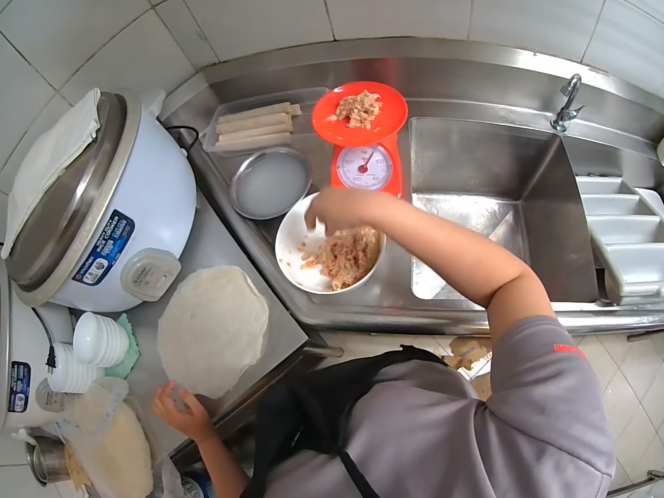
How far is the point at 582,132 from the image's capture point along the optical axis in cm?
58.3

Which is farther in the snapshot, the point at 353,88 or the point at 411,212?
the point at 353,88

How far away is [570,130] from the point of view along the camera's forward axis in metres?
0.58

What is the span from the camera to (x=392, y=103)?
502mm

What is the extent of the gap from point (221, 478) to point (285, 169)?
0.60m

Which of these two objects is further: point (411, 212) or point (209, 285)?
point (209, 285)

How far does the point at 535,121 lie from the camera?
2.023ft

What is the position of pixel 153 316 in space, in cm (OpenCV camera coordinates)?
(-37.9, 13.6, 57.2)

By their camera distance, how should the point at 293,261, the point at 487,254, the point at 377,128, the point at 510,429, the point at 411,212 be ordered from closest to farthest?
the point at 510,429 → the point at 487,254 → the point at 411,212 → the point at 377,128 → the point at 293,261

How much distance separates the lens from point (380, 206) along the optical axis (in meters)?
0.37

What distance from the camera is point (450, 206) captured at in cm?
96.5

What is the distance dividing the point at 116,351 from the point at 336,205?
527 mm

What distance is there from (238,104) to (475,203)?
2.599 feet

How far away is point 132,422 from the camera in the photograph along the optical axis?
0.46m

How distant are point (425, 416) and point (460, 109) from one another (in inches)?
27.84

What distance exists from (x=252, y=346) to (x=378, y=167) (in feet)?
1.32

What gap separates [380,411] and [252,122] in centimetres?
70.9

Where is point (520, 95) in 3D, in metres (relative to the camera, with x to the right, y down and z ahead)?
(0.478, -0.408, 0.625)

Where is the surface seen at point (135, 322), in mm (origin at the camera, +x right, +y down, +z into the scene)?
(-443, 154, 583)

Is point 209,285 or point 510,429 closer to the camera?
point 510,429

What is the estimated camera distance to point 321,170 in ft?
2.46

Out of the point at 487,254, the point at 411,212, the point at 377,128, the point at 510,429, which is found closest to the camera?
the point at 510,429

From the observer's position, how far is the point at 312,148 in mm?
746
